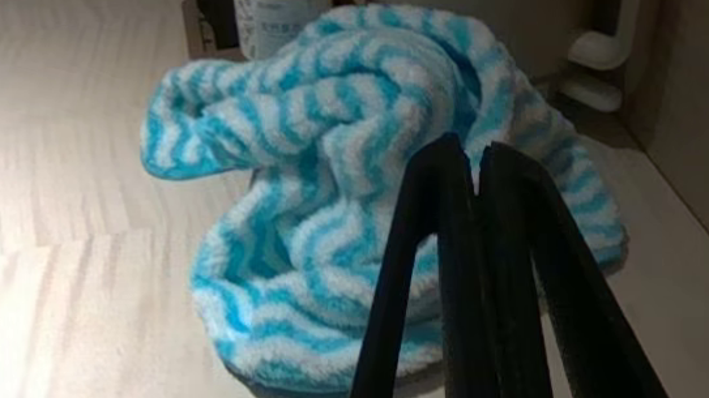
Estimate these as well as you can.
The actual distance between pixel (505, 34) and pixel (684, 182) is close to 13.8cm.
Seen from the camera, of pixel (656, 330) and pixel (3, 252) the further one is pixel (3, 252).
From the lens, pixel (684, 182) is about 48.7cm away.
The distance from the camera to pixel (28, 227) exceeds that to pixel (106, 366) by 8.4cm.
